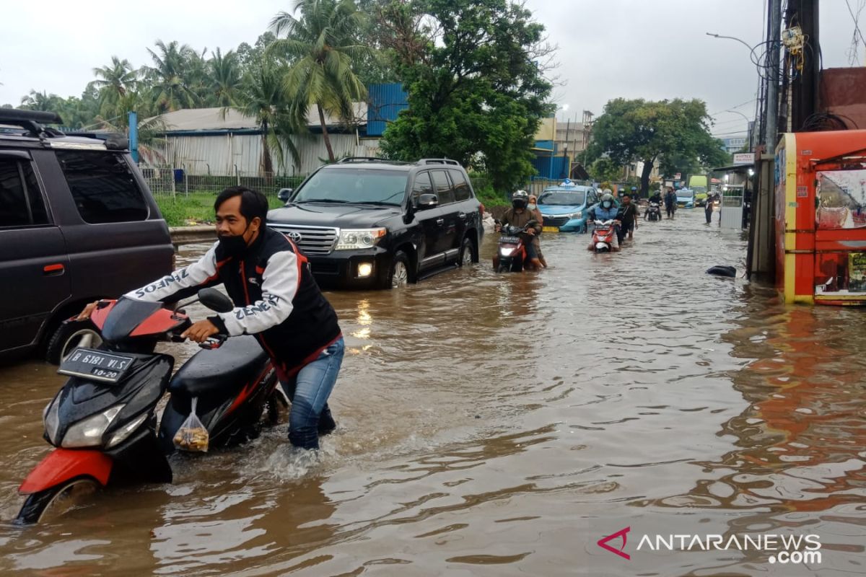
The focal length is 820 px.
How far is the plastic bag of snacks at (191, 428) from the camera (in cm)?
405.5
